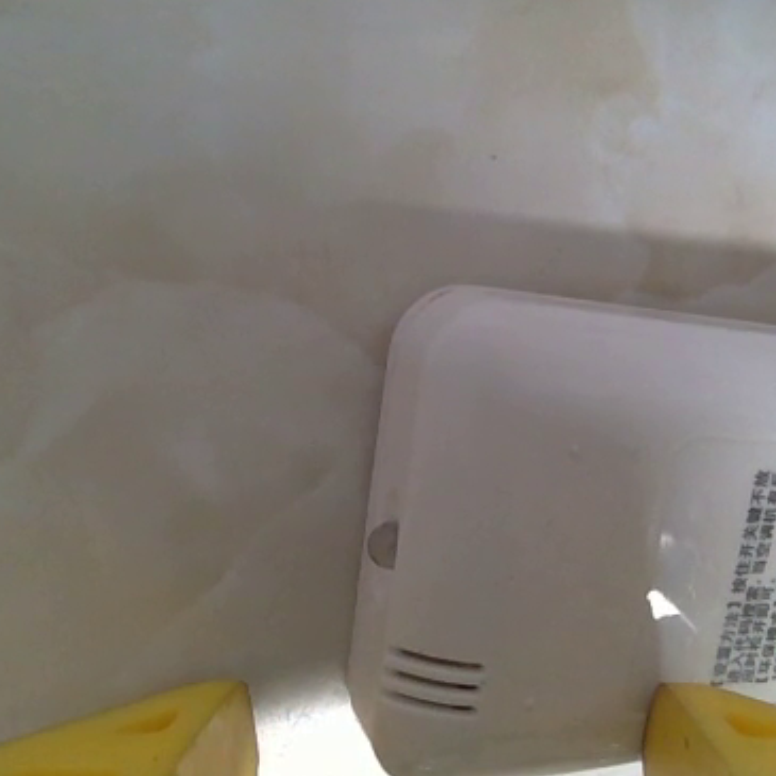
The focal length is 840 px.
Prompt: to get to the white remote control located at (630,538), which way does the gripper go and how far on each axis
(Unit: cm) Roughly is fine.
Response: 2 cm to the right; 2 cm up; 0 cm forward

